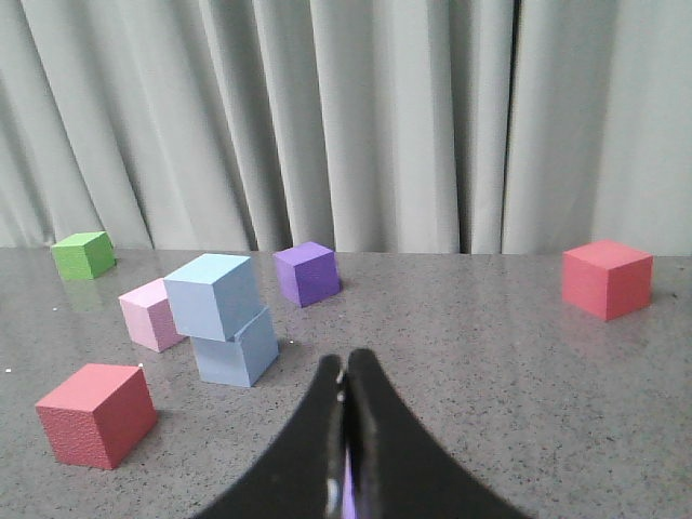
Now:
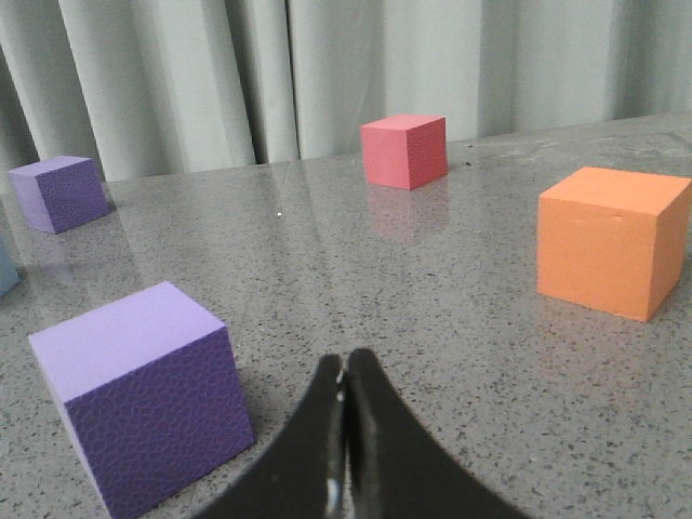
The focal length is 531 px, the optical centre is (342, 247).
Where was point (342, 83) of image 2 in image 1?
[551, 191]
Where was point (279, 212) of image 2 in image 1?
[476, 322]
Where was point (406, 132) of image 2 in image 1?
[608, 271]
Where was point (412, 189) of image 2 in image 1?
[608, 321]
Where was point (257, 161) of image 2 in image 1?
[461, 250]
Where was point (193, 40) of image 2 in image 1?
[420, 150]
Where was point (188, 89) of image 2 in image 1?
[411, 186]
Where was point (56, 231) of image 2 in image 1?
[301, 306]
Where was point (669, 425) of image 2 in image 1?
out of view
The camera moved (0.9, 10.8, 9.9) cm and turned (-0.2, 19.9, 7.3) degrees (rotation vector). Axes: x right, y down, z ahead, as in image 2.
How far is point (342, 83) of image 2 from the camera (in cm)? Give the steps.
Same point in image 1: (551, 191)
Lens distortion: small
With the camera's turn undone = (551, 191) rotated by (0.2, -19.9, -7.3) degrees = (349, 180)
Disparity in y = 180 - 83 = 97 px
Pixels from centre = 180 - 247 = -67 px
Depth = (focal length * move down - pixels from centre * move ahead) / disparity = (531 * 10.8 - (-67) * 9.9) / 97 = (5734.8 - (-663.3)) / 97 = 6398.1 / 97 = 66.0 cm
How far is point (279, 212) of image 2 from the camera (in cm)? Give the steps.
Same point in image 1: (476, 322)
Lens distortion: small
With the camera's turn undone = (476, 322) rotated by (0.2, -19.9, -7.3) degrees = (297, 313)
Disparity in y = 313 - 212 = 101 px
Pixels from centre = 313 - 247 = 66 px
Depth = (focal length * move down - pixels from centre * move ahead) / disparity = (531 * 10.8 - 66 * 9.9) / 101 = (5734.8 - 653.4) / 101 = 5081.4 / 101 = 50.3 cm
